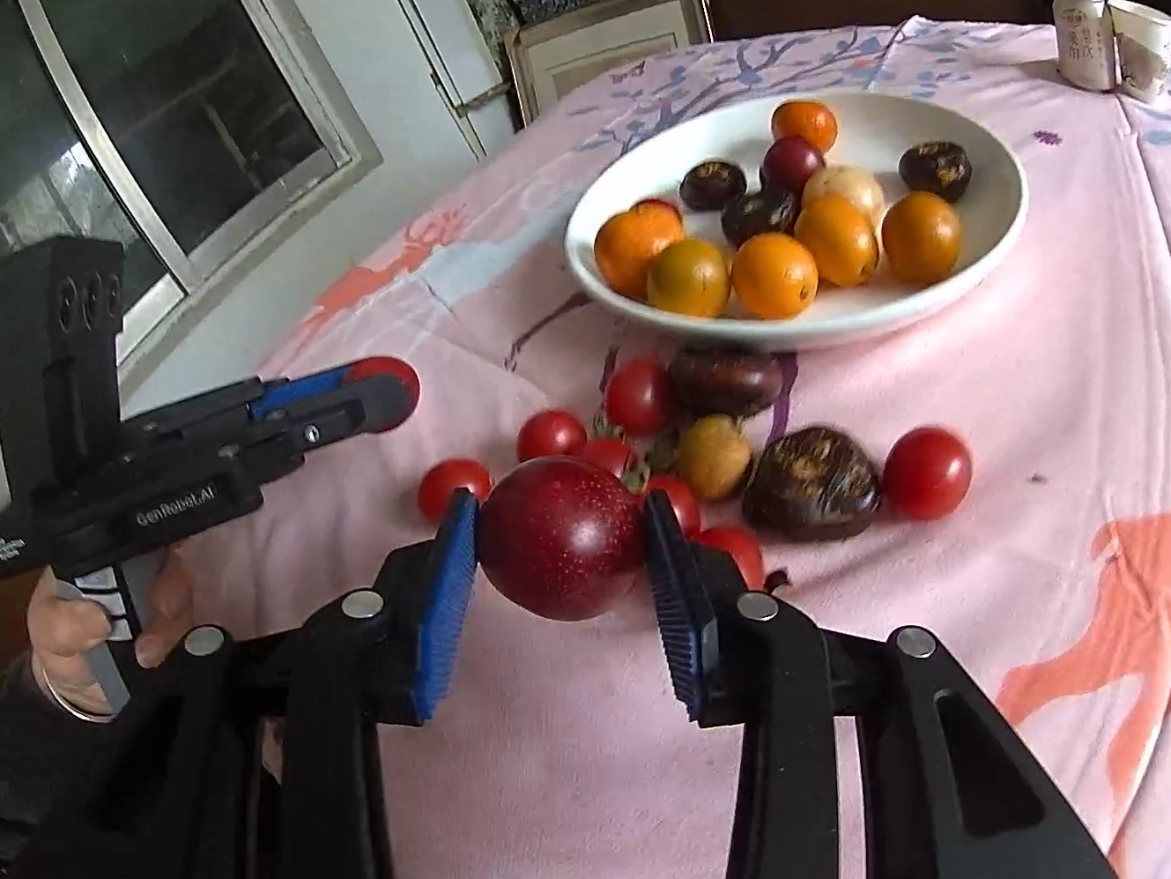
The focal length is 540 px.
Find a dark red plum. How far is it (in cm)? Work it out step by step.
Location: (559, 542)
Edge pixels: (492, 488), (628, 584)
Size in the image = sqrt((628 - 492)^2 + (584 - 488)^2) = 166 px
Real size ≈ 3.7 cm
Depth = focal length * real size / size in the image = 540 * 3.7 / 166 = 12.0 cm
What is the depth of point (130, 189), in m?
0.924
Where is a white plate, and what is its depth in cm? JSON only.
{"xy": [999, 179], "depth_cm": 19.5}
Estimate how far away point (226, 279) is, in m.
1.106
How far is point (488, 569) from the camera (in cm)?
11.8
